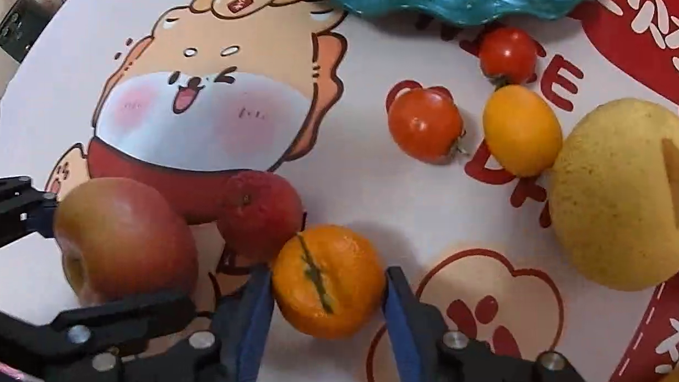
Tell me how wide the tangerine @ <327, 275> is. (Unit: centimetres)
Answer: roughly 3.8 cm
What's the camera's distance to the tangerine @ <327, 275>? (Unit: centimetres)
Answer: I'd estimate 10.1 cm.
